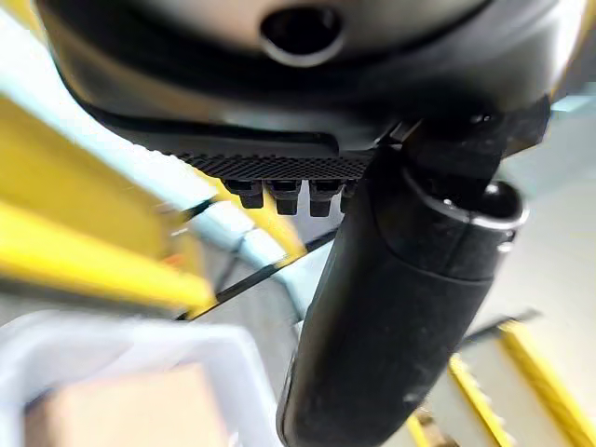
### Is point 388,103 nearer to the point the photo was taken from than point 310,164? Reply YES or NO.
YES

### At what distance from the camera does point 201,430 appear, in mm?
450 millimeters

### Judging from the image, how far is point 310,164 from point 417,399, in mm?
66 millimeters

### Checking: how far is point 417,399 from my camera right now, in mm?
70 millimeters

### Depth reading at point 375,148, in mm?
60 millimeters

